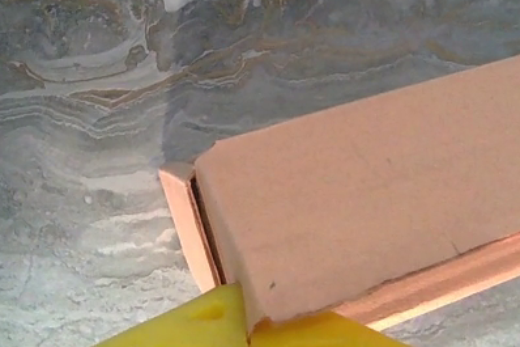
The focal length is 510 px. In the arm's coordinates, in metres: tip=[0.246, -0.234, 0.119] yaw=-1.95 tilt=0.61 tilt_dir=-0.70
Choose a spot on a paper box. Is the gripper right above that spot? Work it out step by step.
Paper box: at (428, 165)
Where the gripper would land: (189, 254)
Error right in the picture ≈ 0.033 m
Error up in the picture ≈ 0.028 m
Picture right, in the arm's axes = (cos(yaw), sin(yaw)) = (cos(-1.95), sin(-1.95)) = (-0.370, -0.929)
Picture up, in the arm's axes = (-sin(yaw), cos(yaw)) = (0.929, -0.370)
Move = error right · picture right + error up · picture up = 0.033 · (-0.370, -0.929) + 0.028 · (0.929, -0.370) = (0.014, -0.041) m
Target = tip + move = (0.246, -0.234) + (0.014, -0.041) = (0.260, -0.275) m
Distance to move = √(0.014² + (-0.041)²) = 0.043 m
Lined up (within 0.02 m)? 0.043 ≥ 0.02, so no
